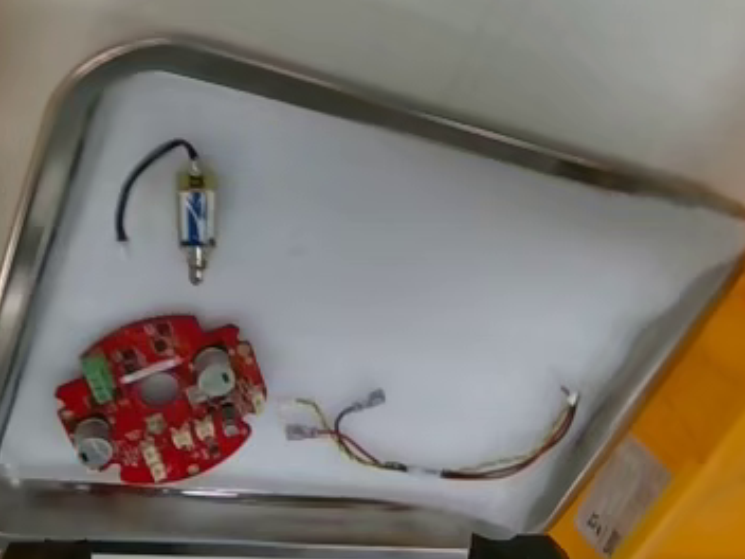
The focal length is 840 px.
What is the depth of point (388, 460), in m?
0.46
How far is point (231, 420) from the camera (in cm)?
39.3
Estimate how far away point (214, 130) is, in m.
0.33
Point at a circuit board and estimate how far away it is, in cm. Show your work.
Pixel: (168, 397)
Endpoints: (69, 431), (257, 368)
Size in the image = √((257 - 69)² + (431 - 368)²) = 198 px
Physical size ≈ 8.9 cm
Distance = focal length · physical size / size in the image = 840 · 8.9 / 198 = 37.8 cm
